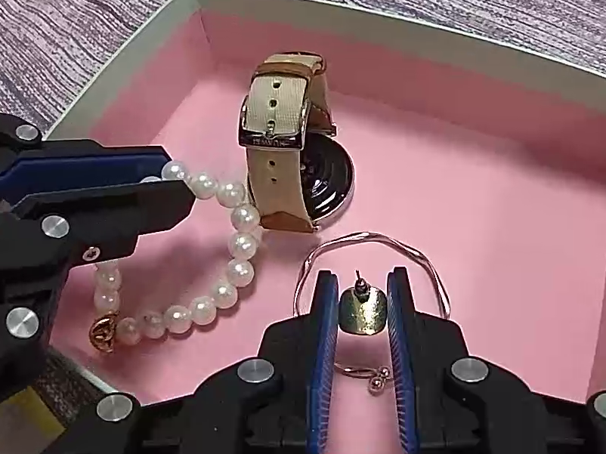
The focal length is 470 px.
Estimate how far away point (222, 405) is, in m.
0.069
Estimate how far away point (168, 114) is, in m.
0.193
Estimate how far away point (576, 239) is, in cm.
16.2
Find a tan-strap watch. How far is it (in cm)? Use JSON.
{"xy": [288, 93], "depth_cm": 12.8}
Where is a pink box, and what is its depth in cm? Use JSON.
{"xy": [527, 171], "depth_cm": 18.0}
